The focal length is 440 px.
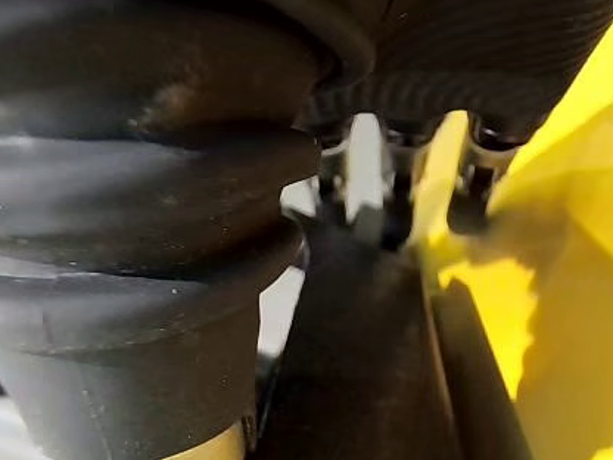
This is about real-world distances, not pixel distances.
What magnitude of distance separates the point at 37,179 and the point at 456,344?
100 millimetres

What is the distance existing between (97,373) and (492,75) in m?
0.083

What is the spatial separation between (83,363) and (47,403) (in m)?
0.011

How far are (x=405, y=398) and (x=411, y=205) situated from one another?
76 millimetres

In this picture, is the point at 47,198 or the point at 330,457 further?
the point at 330,457

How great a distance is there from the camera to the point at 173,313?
58 mm

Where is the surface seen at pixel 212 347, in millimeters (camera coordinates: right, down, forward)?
(-14, 18, 66)

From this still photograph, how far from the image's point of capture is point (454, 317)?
0.124 metres

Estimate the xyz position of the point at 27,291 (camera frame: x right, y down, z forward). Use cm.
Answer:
(-3.4, 0.8, 5.7)

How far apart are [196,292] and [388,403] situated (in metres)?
0.053

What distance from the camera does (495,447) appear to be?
0.085 m

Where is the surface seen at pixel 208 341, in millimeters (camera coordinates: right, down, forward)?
(-14, 17, 65)

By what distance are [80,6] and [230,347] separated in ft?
0.152

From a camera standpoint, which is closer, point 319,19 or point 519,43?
point 319,19

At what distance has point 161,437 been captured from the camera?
0.068 meters

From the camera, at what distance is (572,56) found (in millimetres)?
79

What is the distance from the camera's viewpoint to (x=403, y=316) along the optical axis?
0.390 feet

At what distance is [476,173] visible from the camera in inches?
5.16

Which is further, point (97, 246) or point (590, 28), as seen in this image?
point (590, 28)

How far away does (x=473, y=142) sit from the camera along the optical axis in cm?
12.4

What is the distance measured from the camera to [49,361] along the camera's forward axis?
61mm
